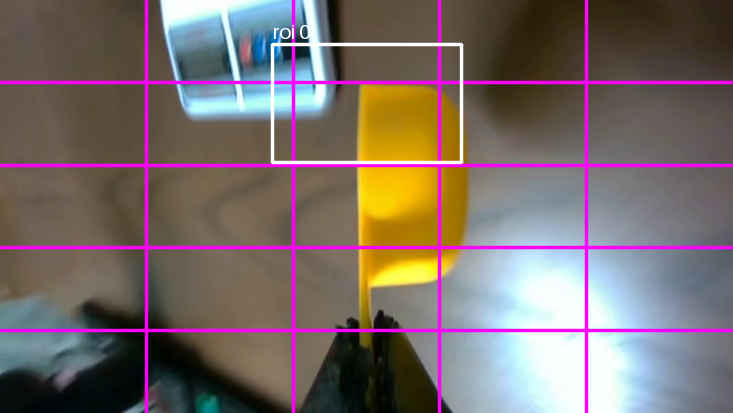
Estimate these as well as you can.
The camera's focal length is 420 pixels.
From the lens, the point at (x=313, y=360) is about thirteen inches away.
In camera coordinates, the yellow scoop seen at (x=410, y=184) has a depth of four inches.
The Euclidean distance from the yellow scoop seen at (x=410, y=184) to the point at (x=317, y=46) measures six inches.
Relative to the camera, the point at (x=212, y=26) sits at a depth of eleven inches.
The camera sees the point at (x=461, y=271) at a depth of nine inches.
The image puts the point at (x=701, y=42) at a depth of six inches.
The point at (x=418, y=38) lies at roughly nine inches from the camera.
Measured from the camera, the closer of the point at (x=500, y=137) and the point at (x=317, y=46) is the point at (x=500, y=137).
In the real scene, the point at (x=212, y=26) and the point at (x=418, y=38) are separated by six inches, point to point.
